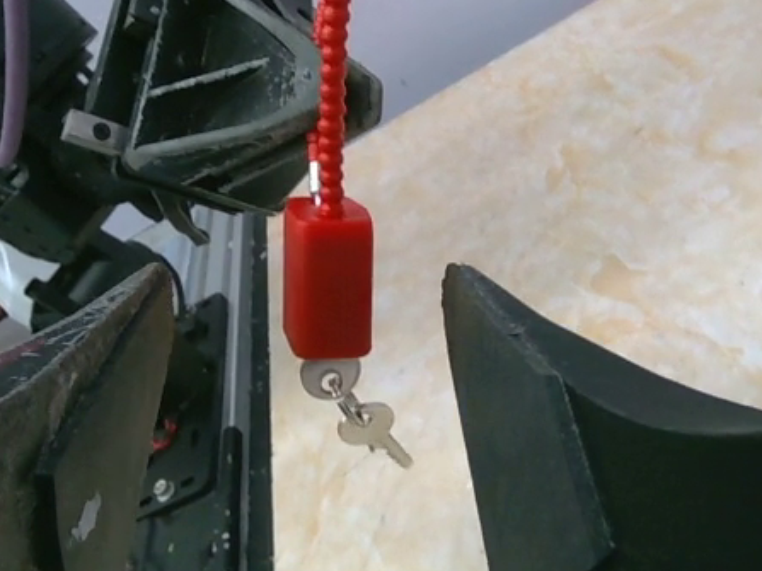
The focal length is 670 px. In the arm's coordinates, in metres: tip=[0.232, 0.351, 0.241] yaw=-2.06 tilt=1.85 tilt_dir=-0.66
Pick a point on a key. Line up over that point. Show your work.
Key: at (333, 379)
Where the gripper would land: (313, 276)
Error right in the image ≈ -0.008 m, after correcting for the viewing angle (in raw pixels, the point is right of the landing spot)
Error up in the image ≈ -0.008 m
Image right, in the arm's axes = (cos(yaw), sin(yaw)) = (cos(-2.06), sin(-2.06)) = (-0.470, -0.883)
Image up, in the arm's axes = (-sin(yaw), cos(yaw)) = (0.883, -0.470)
Move = error right · image right + error up · image up = -0.008 · (-0.470, -0.883) + (-0.008) · (0.883, -0.470) = (-0.003, 0.011) m
Target = tip + move = (0.232, 0.351) + (-0.003, 0.011) = (0.229, 0.362) m
Distance to move = √((-0.003)² + 0.011²) = 0.011 m
Lined up before the move (within 0.02 m)? 0.011 < 0.02, so yes
